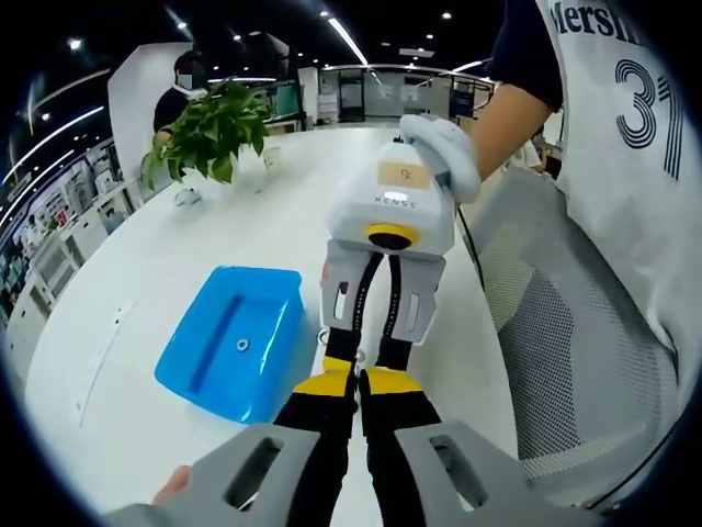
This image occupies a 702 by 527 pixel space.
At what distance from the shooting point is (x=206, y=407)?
12.9 cm

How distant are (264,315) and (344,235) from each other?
19.1 centimetres

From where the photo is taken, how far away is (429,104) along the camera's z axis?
5.04 m

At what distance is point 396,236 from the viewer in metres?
0.11

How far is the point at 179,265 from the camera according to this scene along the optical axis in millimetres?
350

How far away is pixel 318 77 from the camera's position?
4.94 m

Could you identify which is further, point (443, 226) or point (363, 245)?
point (363, 245)

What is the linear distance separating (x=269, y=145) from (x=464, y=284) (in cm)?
132.2

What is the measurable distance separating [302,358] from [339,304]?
0.341 ft

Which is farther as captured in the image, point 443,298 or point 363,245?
point 443,298

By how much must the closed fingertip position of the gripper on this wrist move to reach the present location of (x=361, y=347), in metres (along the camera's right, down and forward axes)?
(0.003, 0.029, 0.119)

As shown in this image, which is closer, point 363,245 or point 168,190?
point 363,245

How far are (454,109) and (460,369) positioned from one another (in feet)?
21.98

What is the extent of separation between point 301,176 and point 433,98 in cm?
643.9

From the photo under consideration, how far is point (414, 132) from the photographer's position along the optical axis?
4.41 inches

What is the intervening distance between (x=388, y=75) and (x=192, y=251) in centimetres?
682.1

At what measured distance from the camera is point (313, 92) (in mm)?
5208

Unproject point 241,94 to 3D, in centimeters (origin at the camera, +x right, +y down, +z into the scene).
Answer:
(-30.1, -44.7, 43.5)

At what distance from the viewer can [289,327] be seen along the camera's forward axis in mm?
225

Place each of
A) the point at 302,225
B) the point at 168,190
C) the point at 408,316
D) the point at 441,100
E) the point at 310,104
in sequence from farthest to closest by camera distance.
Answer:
the point at 310,104
the point at 441,100
the point at 168,190
the point at 302,225
the point at 408,316

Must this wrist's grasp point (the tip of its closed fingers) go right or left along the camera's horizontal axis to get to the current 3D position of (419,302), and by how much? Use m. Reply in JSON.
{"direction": "right", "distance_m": 0.041}

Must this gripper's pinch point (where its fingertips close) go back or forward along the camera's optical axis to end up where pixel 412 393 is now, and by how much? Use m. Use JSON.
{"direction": "back", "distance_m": 0.035}

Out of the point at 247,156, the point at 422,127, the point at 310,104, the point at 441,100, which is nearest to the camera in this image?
the point at 422,127

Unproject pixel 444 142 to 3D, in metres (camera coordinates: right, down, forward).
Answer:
(0.047, -0.064, 0.104)

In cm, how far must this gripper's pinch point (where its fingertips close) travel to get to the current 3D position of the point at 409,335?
5.1

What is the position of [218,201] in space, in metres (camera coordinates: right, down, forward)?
(-0.393, -0.181, 0.566)

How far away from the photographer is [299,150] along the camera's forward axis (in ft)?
3.16
